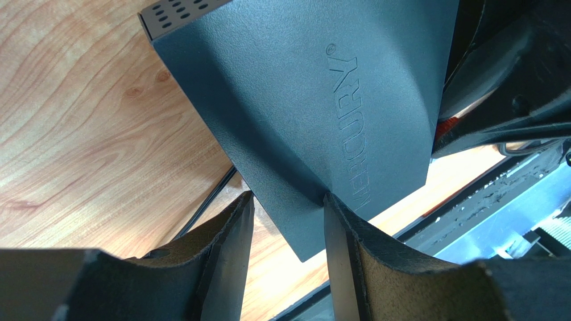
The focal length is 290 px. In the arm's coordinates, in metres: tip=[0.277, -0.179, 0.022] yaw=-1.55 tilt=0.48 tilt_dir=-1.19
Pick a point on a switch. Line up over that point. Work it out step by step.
Switch: at (315, 100)
Going straight down, the gripper lands at: (288, 200)
Error right in the image ≈ 0.005 m
Error up in the image ≈ 0.061 m
Image right, in the arm's axes = (cos(yaw), sin(yaw)) = (cos(-1.55), sin(-1.55)) = (0.021, -1.000)
Image up, in the arm's axes = (-sin(yaw), cos(yaw)) = (1.000, 0.021)
Move = error right × image right + error up × image up = 0.005 × (0.021, -1.000) + 0.061 × (1.000, 0.021) = (0.061, -0.004) m
Target = tip + move = (0.277, -0.179) + (0.061, -0.004) = (0.338, -0.183) m
Length of the move = √(0.061² + (-0.004)²) = 0.061 m
Lined up already (within 0.02 m)? 0.061 ≥ 0.02, so no
